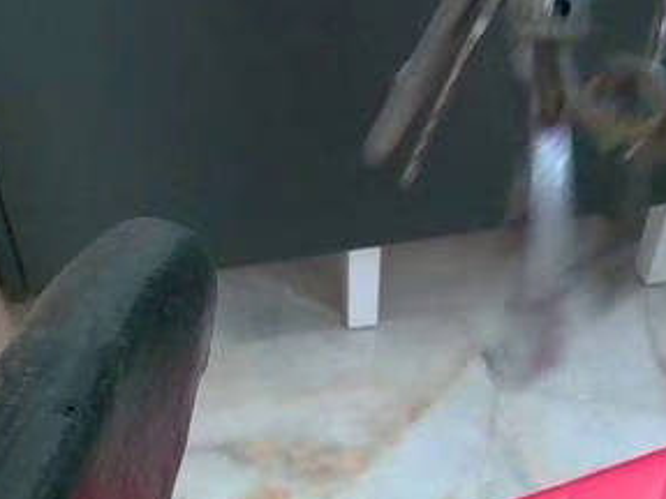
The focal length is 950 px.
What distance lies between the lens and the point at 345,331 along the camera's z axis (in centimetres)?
114.7

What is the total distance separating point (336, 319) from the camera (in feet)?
3.806

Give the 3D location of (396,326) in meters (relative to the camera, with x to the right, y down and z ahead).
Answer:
(0.079, 0.096, 1.153)

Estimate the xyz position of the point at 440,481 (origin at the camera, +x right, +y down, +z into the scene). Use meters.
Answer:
(0.114, 0.246, 0.981)

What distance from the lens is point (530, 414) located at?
1046 mm

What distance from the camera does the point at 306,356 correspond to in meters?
1.115

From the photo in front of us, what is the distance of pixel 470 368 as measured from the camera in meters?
1.101

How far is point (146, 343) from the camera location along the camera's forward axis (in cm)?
8.2

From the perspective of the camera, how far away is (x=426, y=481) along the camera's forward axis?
0.981 meters

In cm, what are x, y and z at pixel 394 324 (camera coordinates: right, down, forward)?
(7.6, 9.3, 115.3)

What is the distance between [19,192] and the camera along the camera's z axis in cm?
79.1

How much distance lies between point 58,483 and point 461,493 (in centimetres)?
95.1

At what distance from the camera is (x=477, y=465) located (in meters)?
0.996
